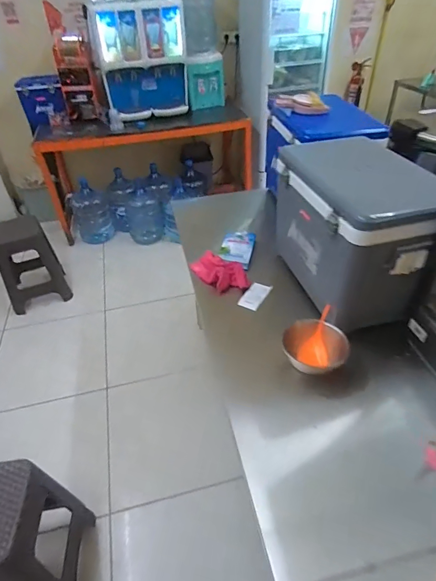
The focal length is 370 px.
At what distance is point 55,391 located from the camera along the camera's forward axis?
1.94m

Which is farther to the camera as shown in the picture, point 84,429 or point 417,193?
point 84,429

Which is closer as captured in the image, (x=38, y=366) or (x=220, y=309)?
(x=220, y=309)

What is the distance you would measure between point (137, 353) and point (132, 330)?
0.18m

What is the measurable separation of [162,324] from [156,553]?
110.9 cm

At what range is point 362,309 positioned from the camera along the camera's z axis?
106.0 centimetres

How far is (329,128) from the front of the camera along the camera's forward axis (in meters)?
1.41

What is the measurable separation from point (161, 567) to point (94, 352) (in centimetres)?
110.5

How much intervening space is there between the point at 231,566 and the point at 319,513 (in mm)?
727

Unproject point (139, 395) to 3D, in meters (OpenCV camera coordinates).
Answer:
(-0.395, 0.528, 1.883)

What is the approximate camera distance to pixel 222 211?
7.633 feet

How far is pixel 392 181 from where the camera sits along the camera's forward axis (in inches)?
41.71

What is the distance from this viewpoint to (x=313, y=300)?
3.736 feet

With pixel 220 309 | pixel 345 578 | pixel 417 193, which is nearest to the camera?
pixel 345 578

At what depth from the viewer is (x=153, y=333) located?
213.8cm

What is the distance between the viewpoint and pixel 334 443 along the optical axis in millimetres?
1070

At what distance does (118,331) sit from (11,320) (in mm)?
789

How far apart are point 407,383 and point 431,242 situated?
384 mm

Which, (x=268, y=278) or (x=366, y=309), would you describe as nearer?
(x=366, y=309)

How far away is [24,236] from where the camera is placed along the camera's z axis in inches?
90.74

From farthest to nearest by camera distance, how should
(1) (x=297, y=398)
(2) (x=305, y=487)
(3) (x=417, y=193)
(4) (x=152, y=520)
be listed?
(4) (x=152, y=520), (1) (x=297, y=398), (3) (x=417, y=193), (2) (x=305, y=487)

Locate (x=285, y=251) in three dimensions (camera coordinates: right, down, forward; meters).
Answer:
(0.231, -0.134, 1.283)

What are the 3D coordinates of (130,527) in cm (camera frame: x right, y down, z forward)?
(-33.5, 90.8, 143.5)
